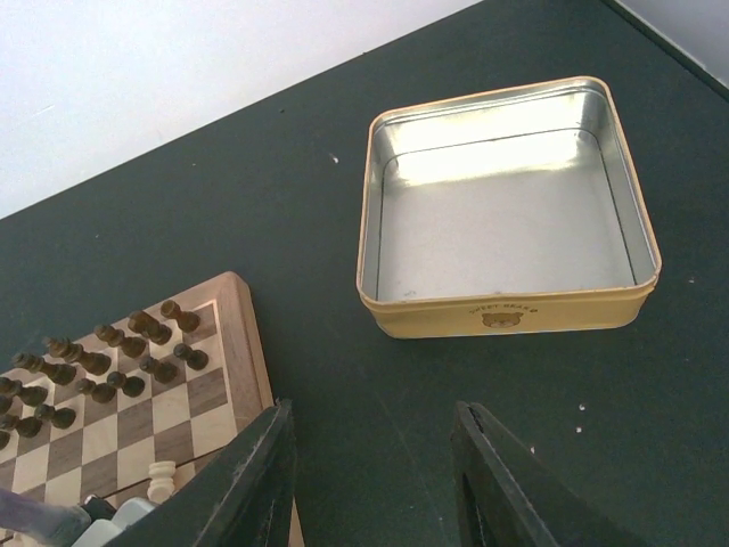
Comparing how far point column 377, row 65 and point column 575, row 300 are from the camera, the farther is point column 377, row 65.
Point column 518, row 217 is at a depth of 35.4 cm.
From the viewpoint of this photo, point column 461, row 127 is 37.7 cm away.
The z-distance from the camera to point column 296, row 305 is 37.2 cm.
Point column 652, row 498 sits 24.4 cm from the camera.
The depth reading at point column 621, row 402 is 27.0 cm.
